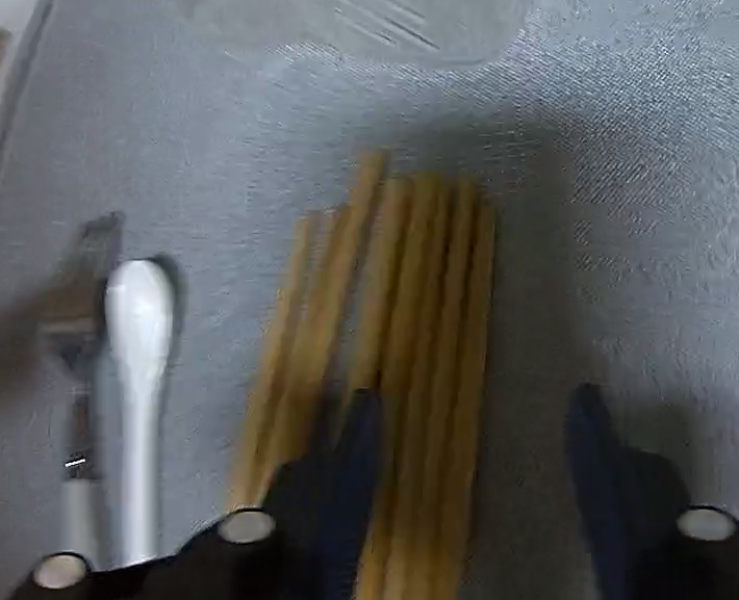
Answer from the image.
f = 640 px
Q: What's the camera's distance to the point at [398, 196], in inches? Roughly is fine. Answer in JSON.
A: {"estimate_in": 7}
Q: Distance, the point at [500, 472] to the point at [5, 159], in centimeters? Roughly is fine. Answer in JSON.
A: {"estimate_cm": 24}
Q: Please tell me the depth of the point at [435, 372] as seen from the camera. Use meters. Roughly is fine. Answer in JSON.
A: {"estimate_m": 0.15}
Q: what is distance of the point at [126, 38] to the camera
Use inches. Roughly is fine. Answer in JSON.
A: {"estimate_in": 10}
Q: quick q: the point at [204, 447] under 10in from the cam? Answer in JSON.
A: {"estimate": true}
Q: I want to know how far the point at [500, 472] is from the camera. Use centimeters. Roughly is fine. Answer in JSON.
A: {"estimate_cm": 15}
